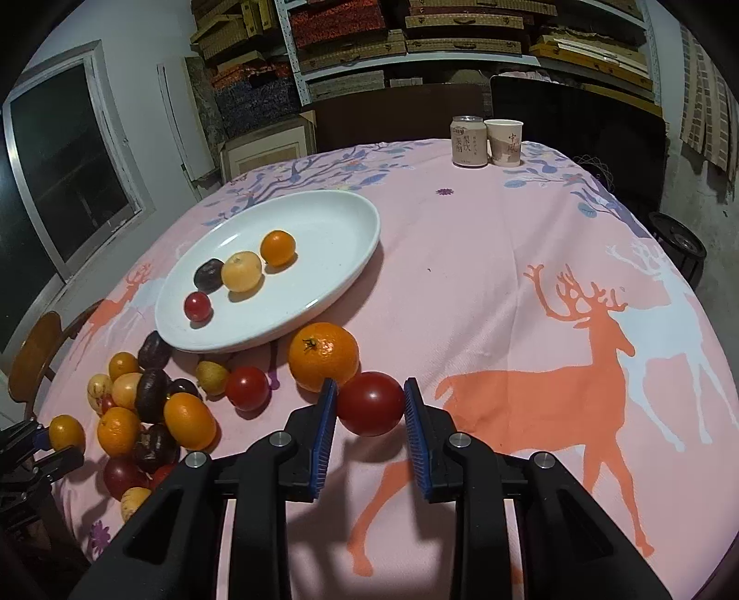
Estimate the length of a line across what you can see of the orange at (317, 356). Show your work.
True span: about 4.4 cm
Edge pixels: (289, 365), (357, 345)
Span in the image = sqrt((357 - 289)^2 + (365 - 345)^2) = 71 px
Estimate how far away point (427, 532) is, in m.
0.109
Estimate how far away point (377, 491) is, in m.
0.126
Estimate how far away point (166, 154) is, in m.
1.049
